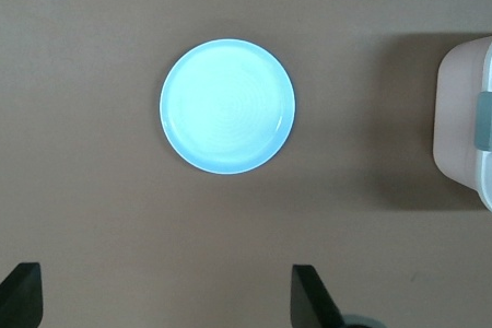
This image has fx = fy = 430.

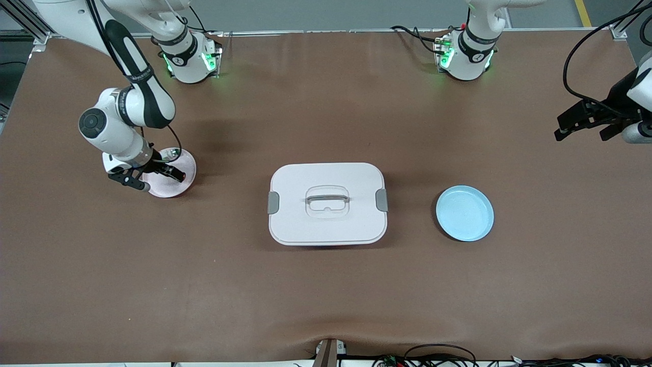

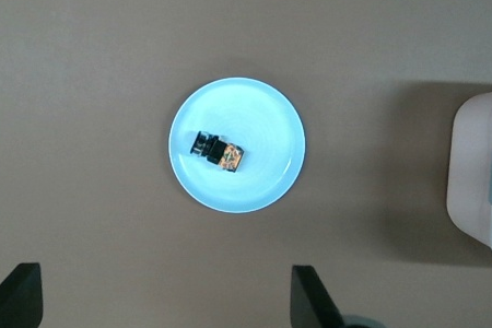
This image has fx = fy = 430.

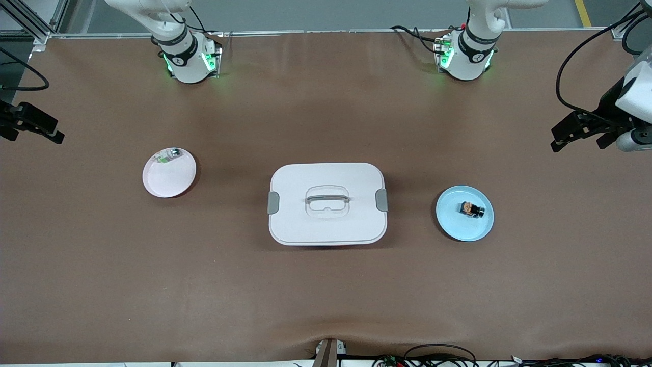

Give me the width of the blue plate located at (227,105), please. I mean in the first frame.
About 0.188 m, judging by the image.
